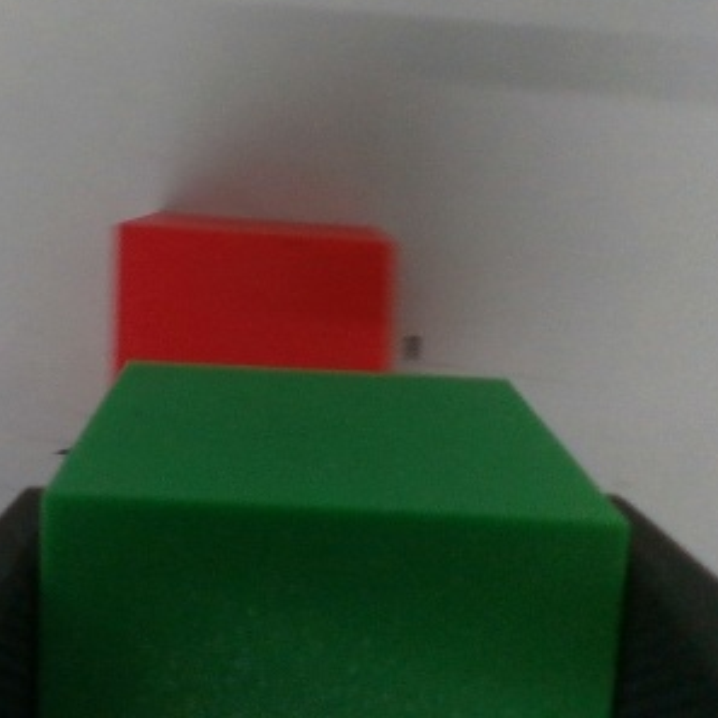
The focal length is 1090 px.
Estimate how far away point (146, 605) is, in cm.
9.7
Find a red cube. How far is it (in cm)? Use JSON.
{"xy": [257, 296], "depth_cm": 19.0}
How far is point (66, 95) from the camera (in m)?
0.24
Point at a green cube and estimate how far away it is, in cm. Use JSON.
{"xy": [322, 537], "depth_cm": 9.7}
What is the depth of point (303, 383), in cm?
14.3
